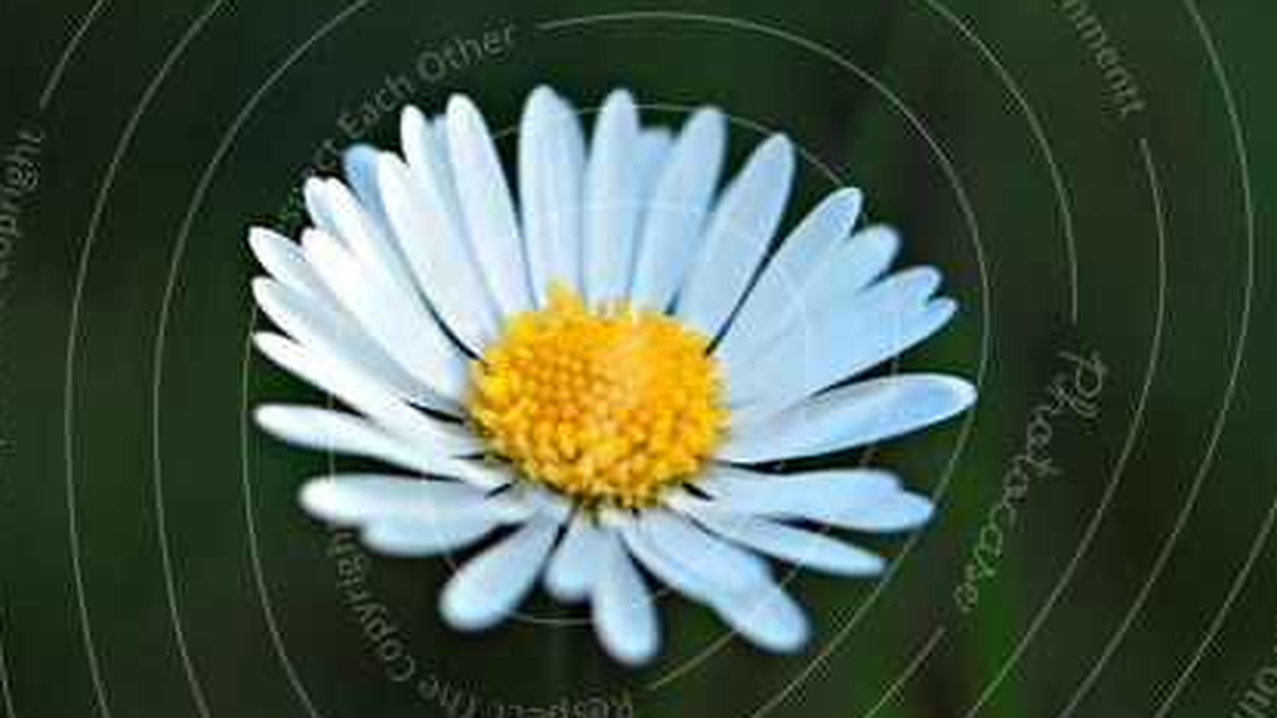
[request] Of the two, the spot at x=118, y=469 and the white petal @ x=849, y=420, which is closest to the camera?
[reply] The white petal @ x=849, y=420.
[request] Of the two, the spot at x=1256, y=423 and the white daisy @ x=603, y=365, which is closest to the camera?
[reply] The white daisy @ x=603, y=365.
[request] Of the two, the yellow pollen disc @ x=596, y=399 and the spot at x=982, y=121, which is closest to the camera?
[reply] The yellow pollen disc @ x=596, y=399.
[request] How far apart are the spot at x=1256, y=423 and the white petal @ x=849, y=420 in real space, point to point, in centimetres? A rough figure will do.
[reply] roughly 3 cm
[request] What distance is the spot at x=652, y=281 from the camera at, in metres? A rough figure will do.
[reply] I'd say 0.13 m.
